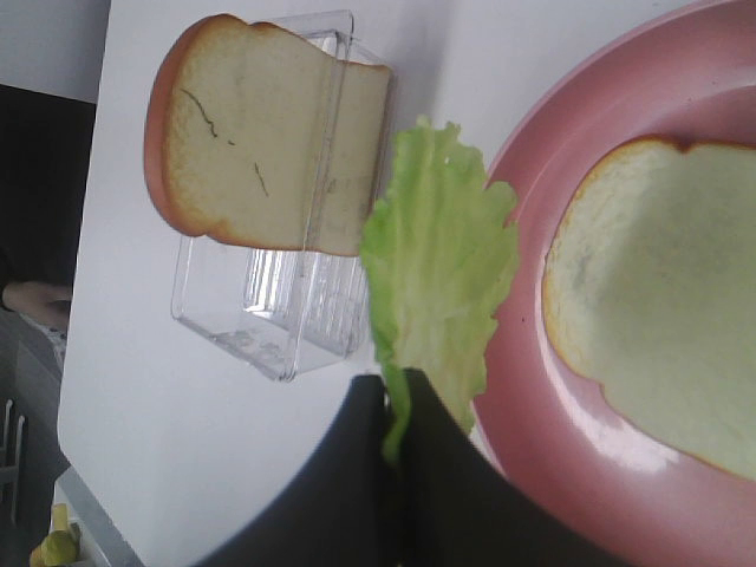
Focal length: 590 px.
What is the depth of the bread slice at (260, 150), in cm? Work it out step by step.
Actual size: about 10.1 cm
Endpoints: (244, 244), (281, 29)
Size in the image = sqrt((281 - 244)^2 + (244 - 29)^2) = 218 px
Distance = focal length * actual size / size in the image = 590 * 10.1 / 218 = 27.3 cm
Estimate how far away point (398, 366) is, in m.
0.116
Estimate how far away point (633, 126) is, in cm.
23.3
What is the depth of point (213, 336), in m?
0.372
